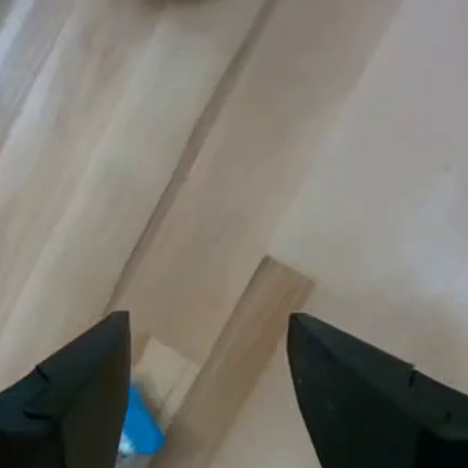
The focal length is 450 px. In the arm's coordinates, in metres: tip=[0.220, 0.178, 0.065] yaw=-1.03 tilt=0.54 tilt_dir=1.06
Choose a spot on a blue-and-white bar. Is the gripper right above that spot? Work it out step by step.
Blue-and-white bar: pixel (137, 425)
Where the gripper would land: (248, 320)
Gap right in the picture ≈ -0.044 m
Gap up in the picture ≈ -0.041 m
Picture right, in the arm's axes = (cos(yaw), sin(yaw)) = (cos(-1.03), sin(-1.03)) = (0.515, -0.857)
Picture up, in the arm's axes = (-sin(yaw), cos(yaw)) = (0.857, 0.515)
Move = gap right * picture right + gap up * picture up = -0.044 * (0.515, -0.857) + (-0.041) * (0.857, 0.515) = (-0.058, 0.017) m
Target = tip + move = (0.220, 0.178) + (-0.058, 0.017) = (0.162, 0.195) m
Length of the move = sqrt((-0.058)^2 + 0.017^2) = 0.060 m
Lined up (within 0.02 m)? 0.060 >= 0.02, so no
